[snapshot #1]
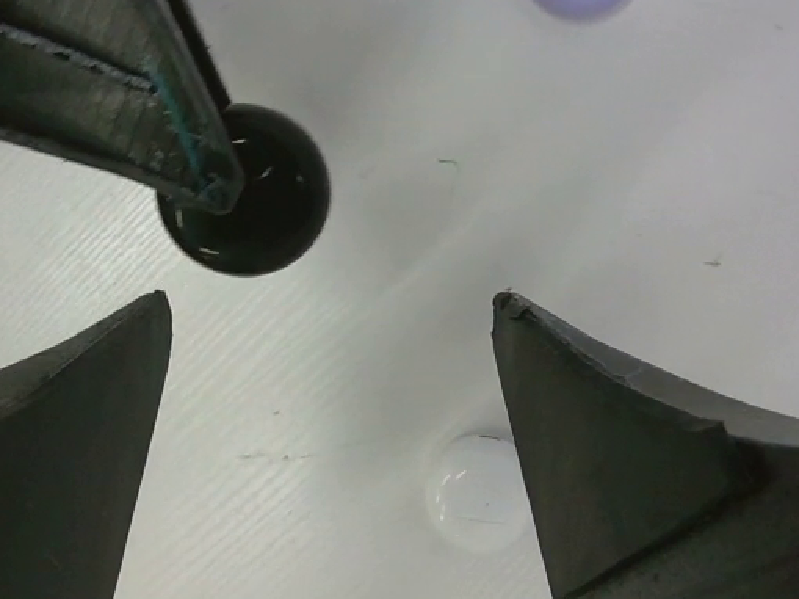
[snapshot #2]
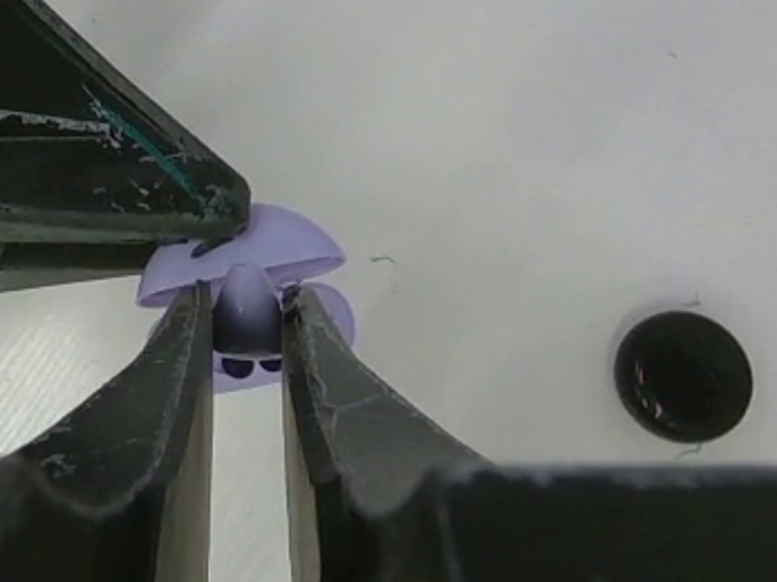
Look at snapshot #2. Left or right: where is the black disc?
Right.
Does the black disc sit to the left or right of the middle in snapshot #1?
Left.
